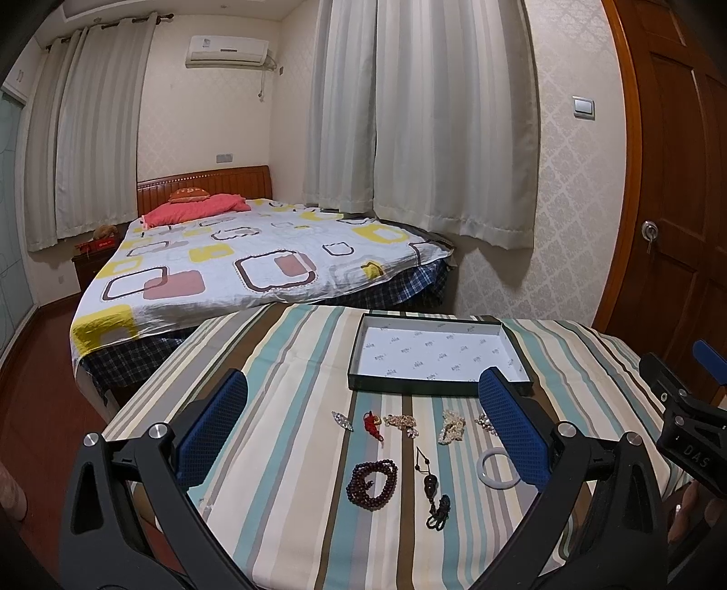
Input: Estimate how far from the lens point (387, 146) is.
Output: It's about 126.2 centimetres away.
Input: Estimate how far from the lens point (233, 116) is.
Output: It's about 217.7 centimetres away.
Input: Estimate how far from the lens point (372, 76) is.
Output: It's about 120.8 centimetres away.
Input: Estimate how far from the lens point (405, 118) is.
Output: It's about 113.5 centimetres away.
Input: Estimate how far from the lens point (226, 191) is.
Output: It's about 236.3 centimetres away.
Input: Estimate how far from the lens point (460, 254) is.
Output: It's about 123.6 centimetres away.
